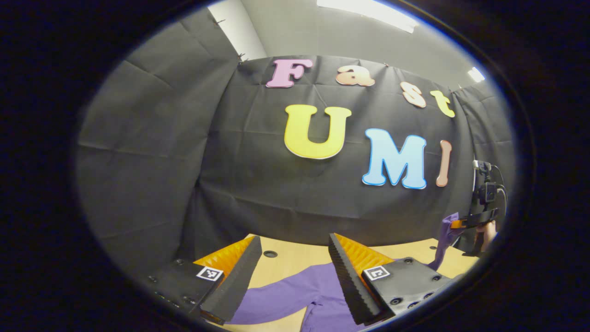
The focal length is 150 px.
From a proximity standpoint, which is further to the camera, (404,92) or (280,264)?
(404,92)

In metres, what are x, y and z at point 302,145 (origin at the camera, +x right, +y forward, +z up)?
(0.036, 0.745, 0.138)

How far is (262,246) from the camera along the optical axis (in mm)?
542

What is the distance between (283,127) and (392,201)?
734mm

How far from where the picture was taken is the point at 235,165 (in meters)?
0.801

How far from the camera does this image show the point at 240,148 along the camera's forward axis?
2.668 ft

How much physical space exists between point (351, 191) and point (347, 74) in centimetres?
89.0

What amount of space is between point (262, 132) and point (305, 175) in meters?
0.372

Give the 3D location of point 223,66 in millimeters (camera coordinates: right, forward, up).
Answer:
(-588, 811, 960)

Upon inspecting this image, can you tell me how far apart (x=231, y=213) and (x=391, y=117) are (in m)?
1.111

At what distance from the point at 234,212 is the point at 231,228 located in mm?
123

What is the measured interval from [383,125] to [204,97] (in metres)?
1.142

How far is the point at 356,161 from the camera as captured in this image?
67.6 centimetres

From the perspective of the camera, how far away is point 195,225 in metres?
0.792

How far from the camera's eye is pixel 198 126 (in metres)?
0.777

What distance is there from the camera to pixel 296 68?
2.832 ft

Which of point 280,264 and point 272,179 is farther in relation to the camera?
point 272,179

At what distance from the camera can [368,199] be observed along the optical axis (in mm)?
627

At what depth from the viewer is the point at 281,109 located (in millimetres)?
814

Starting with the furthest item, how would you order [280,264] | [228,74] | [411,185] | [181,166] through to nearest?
[228,74]
[181,166]
[411,185]
[280,264]

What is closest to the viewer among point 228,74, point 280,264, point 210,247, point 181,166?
point 280,264

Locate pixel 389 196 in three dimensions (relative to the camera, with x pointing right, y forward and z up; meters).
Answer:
(0.464, 0.604, -0.153)
